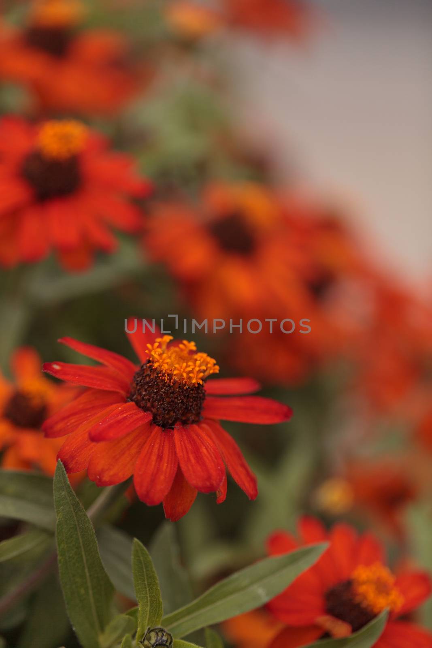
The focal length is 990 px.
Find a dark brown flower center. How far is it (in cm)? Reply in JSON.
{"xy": [166, 397], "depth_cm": 15.6}
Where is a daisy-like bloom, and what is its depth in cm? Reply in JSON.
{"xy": [158, 420], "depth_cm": 15.6}
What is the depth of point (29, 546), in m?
0.160
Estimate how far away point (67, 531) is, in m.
0.148
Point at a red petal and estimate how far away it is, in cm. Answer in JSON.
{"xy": [247, 410], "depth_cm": 16.4}
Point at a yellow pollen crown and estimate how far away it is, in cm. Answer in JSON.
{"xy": [181, 361], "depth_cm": 16.3}
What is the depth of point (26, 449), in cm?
18.4
